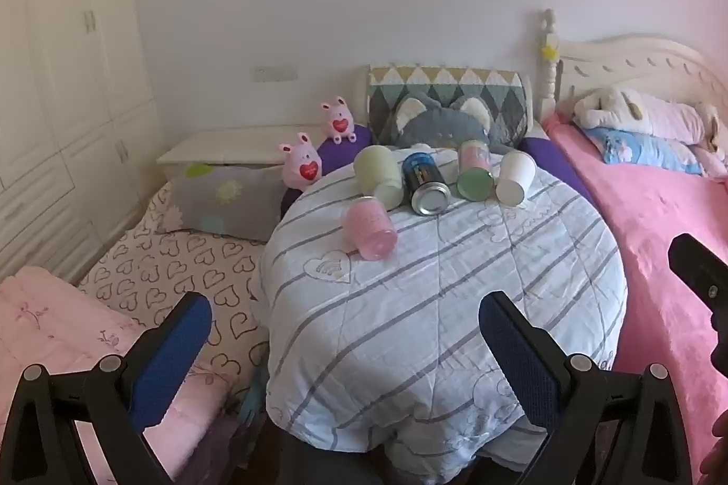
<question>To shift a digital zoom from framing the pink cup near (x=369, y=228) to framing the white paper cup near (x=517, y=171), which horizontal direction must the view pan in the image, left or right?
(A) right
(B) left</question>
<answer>A</answer>
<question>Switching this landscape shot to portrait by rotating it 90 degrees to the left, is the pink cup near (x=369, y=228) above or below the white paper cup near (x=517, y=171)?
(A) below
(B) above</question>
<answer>A</answer>
